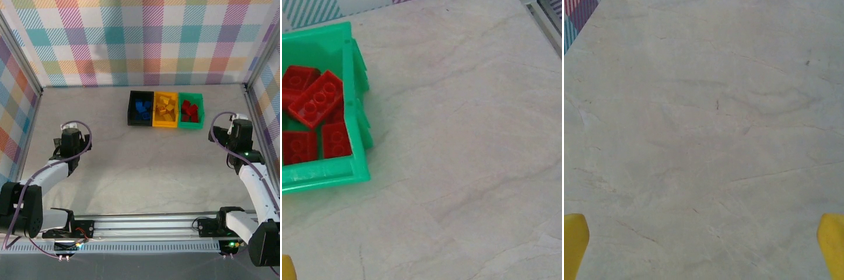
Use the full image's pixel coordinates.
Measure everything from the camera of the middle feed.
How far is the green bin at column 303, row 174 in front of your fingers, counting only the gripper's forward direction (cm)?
approximately 17 centimeters

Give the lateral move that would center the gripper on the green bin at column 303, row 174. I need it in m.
left: 0.13 meters

